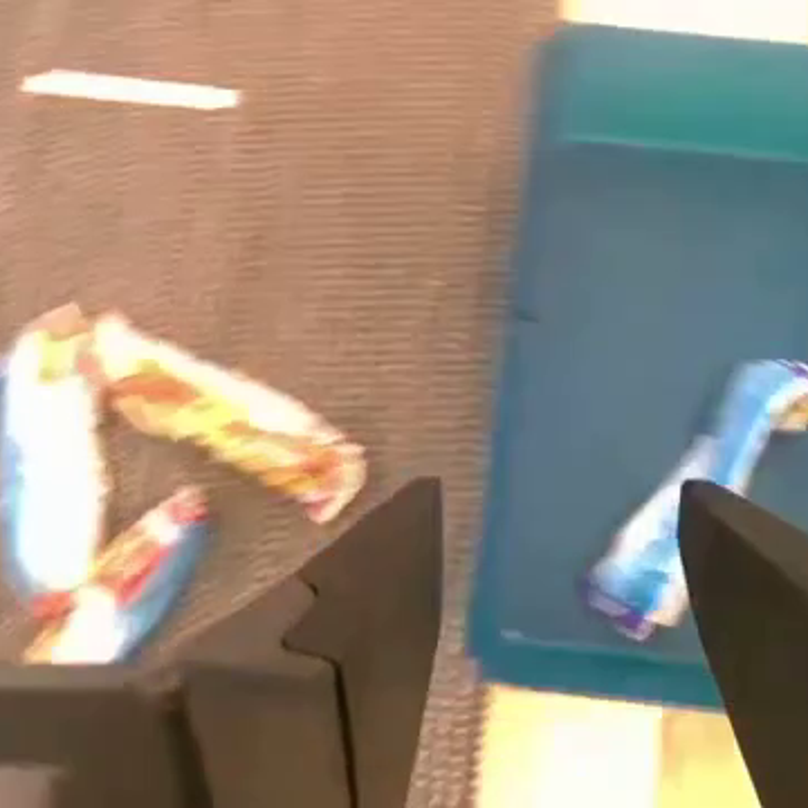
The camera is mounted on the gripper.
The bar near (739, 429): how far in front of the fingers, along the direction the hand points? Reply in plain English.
To be level with the bar near (739, 429), the gripper must still advance 167 millimetres.
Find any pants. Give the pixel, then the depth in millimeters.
I can't see the pants here.
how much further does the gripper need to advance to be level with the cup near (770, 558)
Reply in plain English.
I can't find the cup in this picture.
